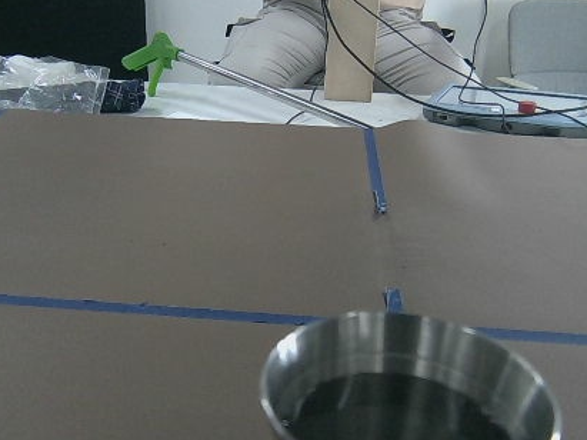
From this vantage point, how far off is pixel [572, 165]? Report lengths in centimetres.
Approximately 61.8 centimetres.
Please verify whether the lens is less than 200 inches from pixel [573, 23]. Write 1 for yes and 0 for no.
1
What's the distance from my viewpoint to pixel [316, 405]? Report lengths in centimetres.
Close to 13.3 centimetres.
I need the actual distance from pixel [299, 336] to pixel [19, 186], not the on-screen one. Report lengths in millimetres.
It's about 448 millimetres.
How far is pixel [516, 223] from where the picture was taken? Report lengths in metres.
About 0.483 metres.
